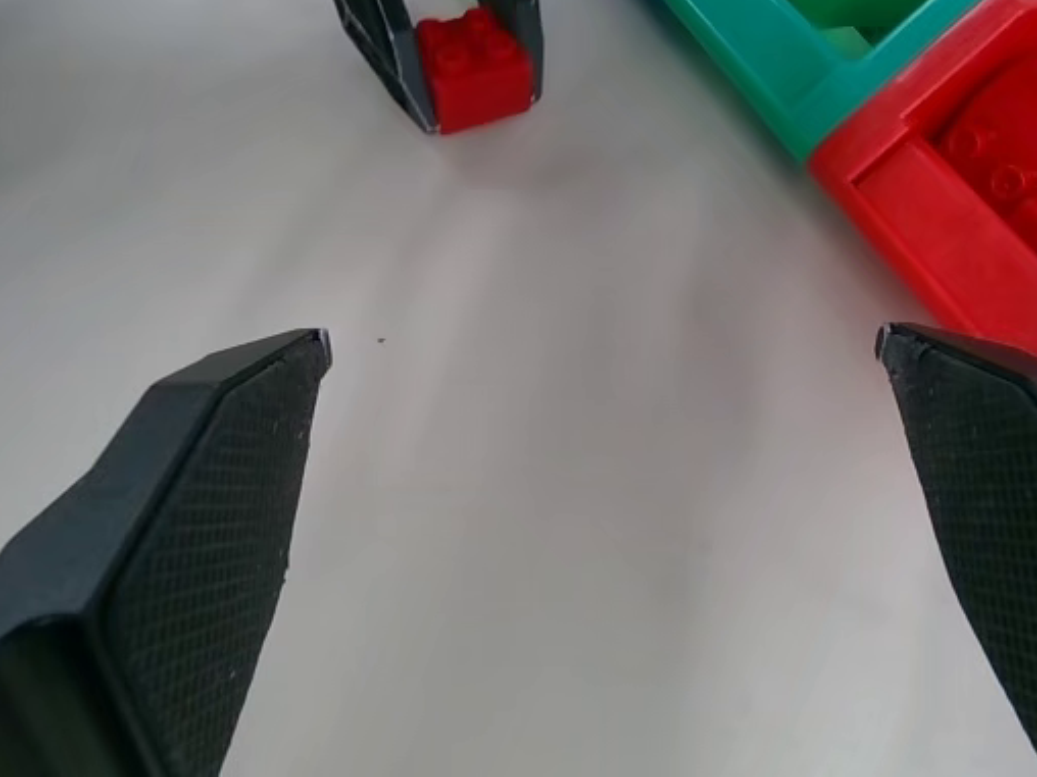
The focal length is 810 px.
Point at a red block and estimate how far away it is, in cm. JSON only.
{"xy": [480, 68], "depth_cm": 25.1}
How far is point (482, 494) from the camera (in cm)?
19.6
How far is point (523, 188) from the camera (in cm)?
26.3
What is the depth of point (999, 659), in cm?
7.7
